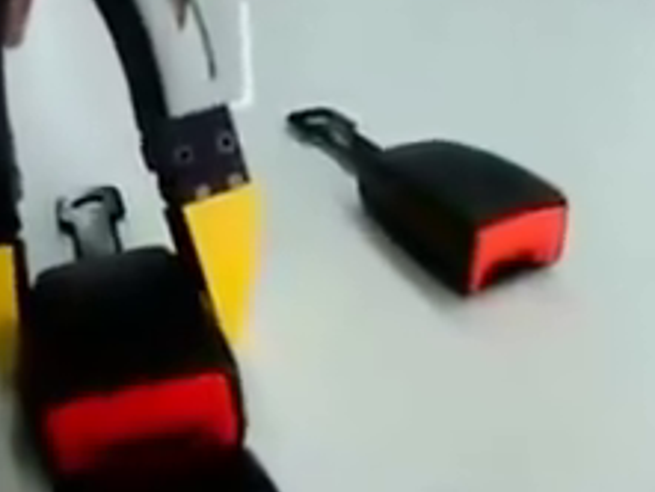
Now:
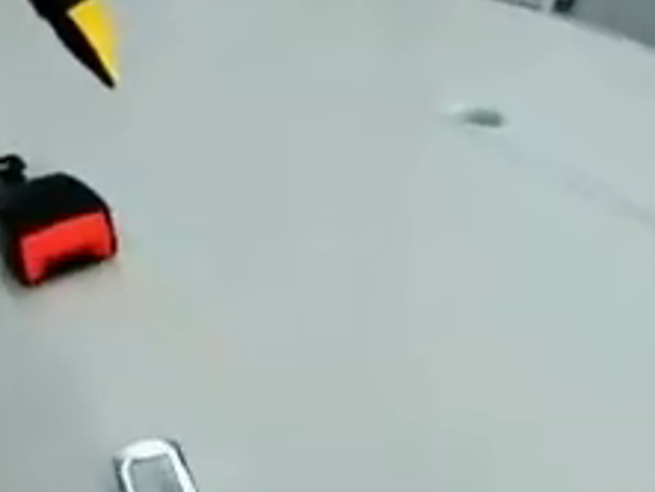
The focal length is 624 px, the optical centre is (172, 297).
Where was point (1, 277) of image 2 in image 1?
[400, 277]
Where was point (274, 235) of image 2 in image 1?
out of view
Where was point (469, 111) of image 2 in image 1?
out of view
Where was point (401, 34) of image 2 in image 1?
[640, 27]
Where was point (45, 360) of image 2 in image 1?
[541, 416]
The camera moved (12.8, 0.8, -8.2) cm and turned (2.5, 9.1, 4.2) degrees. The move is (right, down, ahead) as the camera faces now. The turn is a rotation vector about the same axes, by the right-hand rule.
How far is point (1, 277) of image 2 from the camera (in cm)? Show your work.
In image 1: (400, 277)
Lens distortion: too large to triangulate
Depth by eye: about 29.2 cm
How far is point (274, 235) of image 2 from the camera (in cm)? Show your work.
In image 1: out of view, so can't triangulate
Depth by eye: about 30.2 cm
